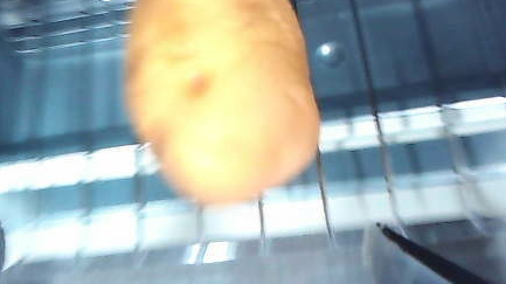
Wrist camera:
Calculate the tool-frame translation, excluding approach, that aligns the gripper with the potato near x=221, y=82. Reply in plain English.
To center the potato near x=221, y=82 on the tool axis, the gripper moves 0.008m to the right and 0.028m up.
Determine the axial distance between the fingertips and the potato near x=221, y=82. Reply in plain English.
The fingertips would come level with the potato near x=221, y=82 after a forward move of 0.041m.
